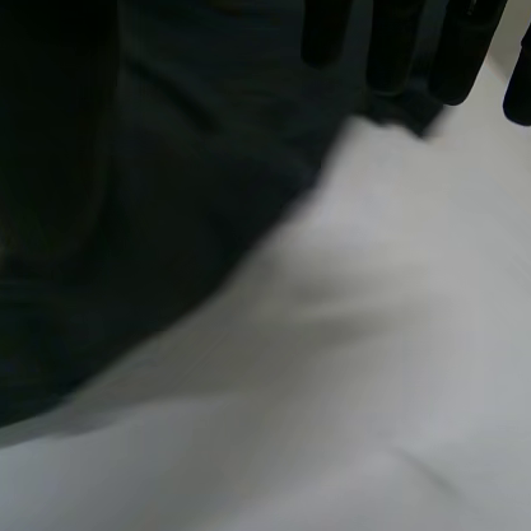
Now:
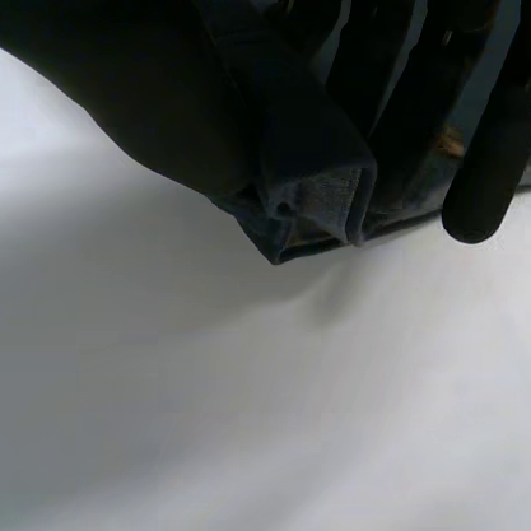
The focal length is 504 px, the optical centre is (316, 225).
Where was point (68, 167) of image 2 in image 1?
out of view
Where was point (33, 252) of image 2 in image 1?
out of view
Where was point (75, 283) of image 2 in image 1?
out of view
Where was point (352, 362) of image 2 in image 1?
out of view
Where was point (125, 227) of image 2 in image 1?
out of view
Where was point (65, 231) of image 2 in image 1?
out of view
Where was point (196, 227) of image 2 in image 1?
out of view
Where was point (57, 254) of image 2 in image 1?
out of view
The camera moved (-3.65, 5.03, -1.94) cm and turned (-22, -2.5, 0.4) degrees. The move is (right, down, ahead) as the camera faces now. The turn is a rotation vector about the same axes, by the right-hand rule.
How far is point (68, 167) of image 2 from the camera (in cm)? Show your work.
Same point in image 1: out of view, so can't triangulate
Estimated depth ≈ 16.9 cm
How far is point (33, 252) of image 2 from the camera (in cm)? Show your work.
Same point in image 1: out of view, so can't triangulate
Estimated depth ≈ 15.7 cm
